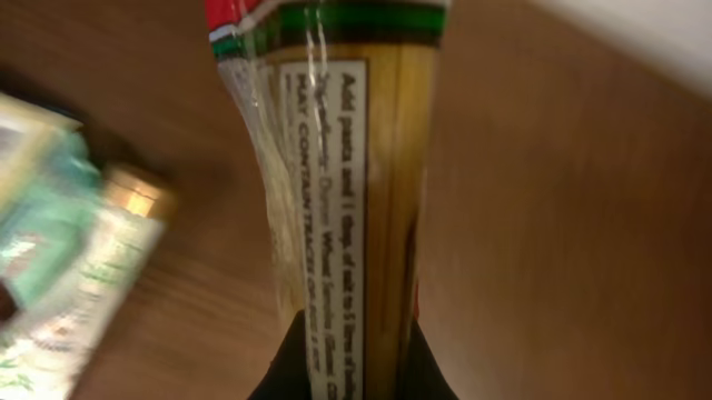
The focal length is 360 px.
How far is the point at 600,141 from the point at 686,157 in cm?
11.7

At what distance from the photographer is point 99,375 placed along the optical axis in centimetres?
30.8

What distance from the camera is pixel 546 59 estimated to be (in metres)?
0.396

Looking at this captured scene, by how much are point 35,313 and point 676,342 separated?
638 mm

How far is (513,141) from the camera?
38.4 centimetres

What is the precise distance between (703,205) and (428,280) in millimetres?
349

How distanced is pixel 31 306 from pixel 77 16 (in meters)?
0.255

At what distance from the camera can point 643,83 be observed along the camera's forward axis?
41.5 cm

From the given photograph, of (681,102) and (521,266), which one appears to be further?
(681,102)

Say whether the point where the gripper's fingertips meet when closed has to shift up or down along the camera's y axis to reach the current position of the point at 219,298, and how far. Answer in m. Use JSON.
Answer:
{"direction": "down", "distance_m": 0.056}

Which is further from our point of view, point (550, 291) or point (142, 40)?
point (550, 291)

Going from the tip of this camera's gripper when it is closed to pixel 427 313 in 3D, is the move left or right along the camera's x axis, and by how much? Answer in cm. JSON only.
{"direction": "right", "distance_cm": 7.5}

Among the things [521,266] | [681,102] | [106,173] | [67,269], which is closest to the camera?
[67,269]

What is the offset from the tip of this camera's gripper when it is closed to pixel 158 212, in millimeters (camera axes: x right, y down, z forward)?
(-158, -23, 197)

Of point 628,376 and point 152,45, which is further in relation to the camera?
point 628,376

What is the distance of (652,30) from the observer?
399mm

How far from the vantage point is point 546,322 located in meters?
0.379

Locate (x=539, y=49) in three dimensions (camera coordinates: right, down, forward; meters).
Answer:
(0.206, -0.165, 0.395)

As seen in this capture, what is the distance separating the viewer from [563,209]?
1.279 feet

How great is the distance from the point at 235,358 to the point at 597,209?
0.407 meters

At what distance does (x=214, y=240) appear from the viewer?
1.082ft

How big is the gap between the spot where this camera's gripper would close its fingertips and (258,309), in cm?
26.1

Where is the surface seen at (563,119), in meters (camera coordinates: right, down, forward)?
(0.233, -0.087, 0.396)

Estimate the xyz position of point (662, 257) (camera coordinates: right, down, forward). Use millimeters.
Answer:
(353, 67, 407)

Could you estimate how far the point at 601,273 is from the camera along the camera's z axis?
0.393 m

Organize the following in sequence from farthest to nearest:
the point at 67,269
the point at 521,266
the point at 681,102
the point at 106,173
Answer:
the point at 681,102 → the point at 521,266 → the point at 106,173 → the point at 67,269

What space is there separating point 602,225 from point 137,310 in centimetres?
47.9
